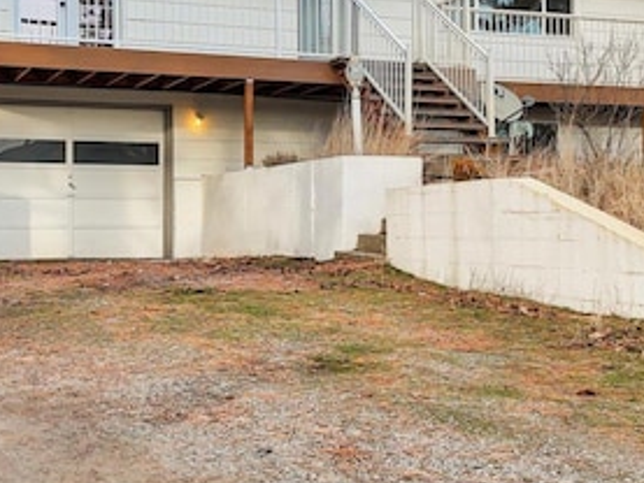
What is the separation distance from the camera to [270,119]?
16.4 metres

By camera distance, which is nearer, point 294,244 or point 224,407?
point 224,407

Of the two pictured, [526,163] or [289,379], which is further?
[526,163]

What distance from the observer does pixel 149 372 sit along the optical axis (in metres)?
5.86

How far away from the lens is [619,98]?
52.4ft

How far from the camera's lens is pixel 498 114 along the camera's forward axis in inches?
555

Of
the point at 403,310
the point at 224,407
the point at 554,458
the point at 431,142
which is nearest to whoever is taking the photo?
the point at 554,458

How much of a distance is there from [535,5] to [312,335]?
12.6 m

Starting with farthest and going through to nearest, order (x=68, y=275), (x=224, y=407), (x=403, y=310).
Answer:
(x=68, y=275), (x=403, y=310), (x=224, y=407)

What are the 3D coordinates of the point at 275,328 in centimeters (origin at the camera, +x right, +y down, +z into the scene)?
(-34, 63, 739)

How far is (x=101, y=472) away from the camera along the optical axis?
3.96 meters

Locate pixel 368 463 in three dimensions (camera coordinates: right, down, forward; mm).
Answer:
(185, 892, 4128)

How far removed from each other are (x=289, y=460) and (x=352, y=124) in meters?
8.66

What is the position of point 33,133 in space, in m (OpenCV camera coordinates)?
(-4.39, -1.65, 15.10)

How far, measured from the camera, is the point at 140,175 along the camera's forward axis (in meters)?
15.9

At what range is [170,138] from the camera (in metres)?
15.9

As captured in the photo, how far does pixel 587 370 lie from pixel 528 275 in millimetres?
2729

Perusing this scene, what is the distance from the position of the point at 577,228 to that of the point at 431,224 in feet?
6.58

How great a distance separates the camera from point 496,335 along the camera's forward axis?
7335 mm

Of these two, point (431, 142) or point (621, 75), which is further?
point (621, 75)

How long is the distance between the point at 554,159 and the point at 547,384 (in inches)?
213

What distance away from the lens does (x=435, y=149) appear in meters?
12.8

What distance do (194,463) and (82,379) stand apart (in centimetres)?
178
